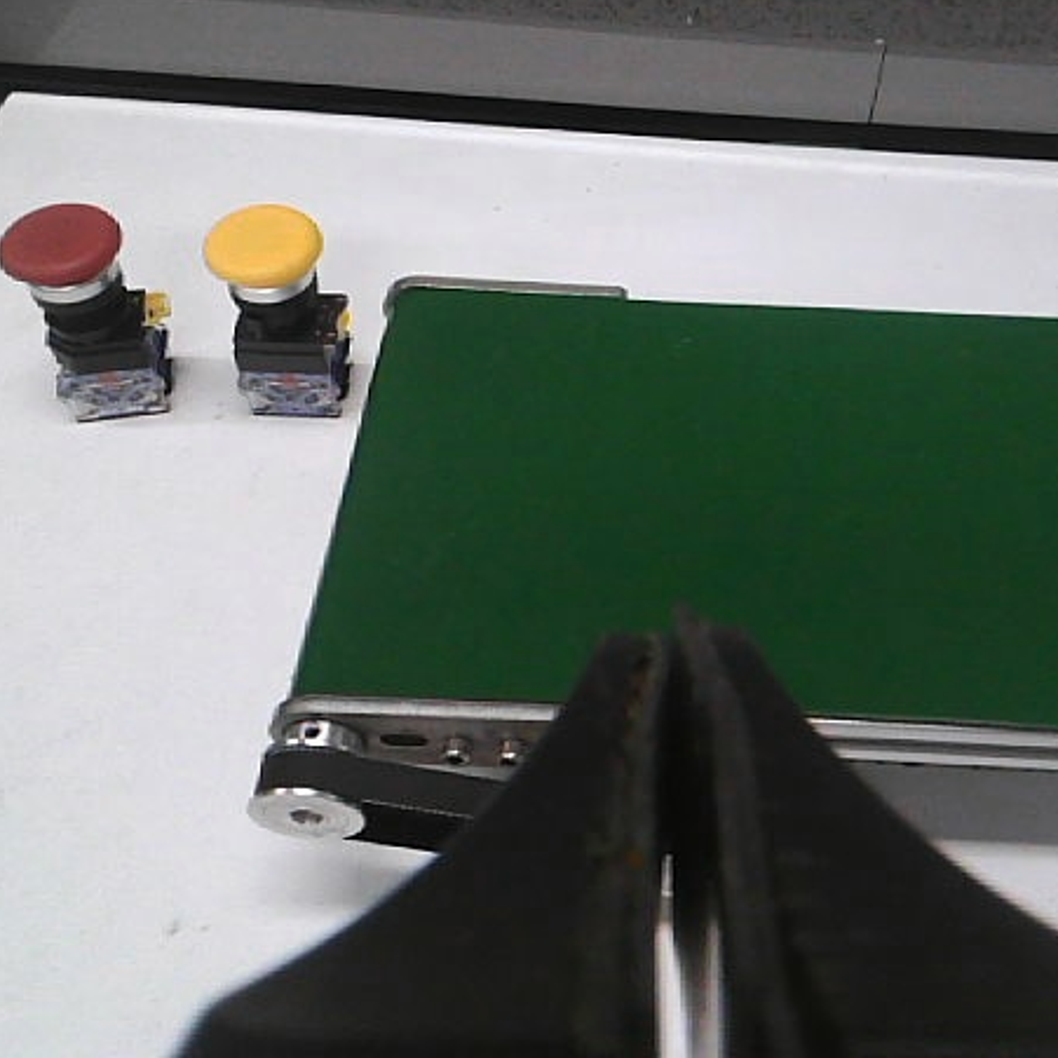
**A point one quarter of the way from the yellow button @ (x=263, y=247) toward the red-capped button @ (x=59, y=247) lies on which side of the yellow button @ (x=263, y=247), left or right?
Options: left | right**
left

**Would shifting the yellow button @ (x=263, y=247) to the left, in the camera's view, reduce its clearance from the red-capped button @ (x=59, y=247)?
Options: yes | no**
yes

